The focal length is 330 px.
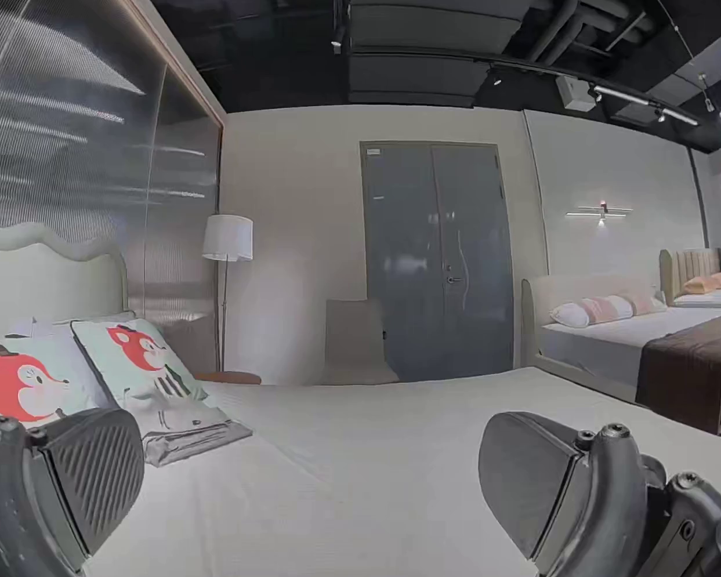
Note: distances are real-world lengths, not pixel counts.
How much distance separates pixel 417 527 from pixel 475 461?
271mm

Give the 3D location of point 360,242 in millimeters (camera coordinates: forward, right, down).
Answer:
(2973, 3, -414)

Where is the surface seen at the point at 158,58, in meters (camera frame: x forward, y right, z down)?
(1.558, -1.328, -1.547)

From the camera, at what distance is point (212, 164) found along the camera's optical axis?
106.22 inches

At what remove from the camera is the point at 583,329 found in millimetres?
2373

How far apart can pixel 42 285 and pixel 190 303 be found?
148.2 cm

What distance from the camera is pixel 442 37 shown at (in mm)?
2014

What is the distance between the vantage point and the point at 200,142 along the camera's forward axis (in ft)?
7.91

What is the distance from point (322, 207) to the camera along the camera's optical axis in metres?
2.95

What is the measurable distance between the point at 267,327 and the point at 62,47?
2.59 metres

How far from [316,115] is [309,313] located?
1.95m

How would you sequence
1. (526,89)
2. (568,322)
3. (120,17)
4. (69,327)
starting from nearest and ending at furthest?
1. (69,327)
2. (120,17)
3. (568,322)
4. (526,89)

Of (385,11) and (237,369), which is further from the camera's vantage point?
(237,369)

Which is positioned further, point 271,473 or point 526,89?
point 526,89

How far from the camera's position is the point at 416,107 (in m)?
3.02

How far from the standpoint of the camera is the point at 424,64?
7.806ft

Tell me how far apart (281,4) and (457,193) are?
2605 mm

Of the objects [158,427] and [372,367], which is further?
[372,367]

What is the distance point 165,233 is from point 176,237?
166mm

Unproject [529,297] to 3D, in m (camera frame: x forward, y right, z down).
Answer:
(2.947, 1.629, 0.114)

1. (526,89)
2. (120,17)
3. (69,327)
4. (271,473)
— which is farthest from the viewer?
(526,89)

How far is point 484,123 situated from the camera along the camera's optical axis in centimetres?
307.2

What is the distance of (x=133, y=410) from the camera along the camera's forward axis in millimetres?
707
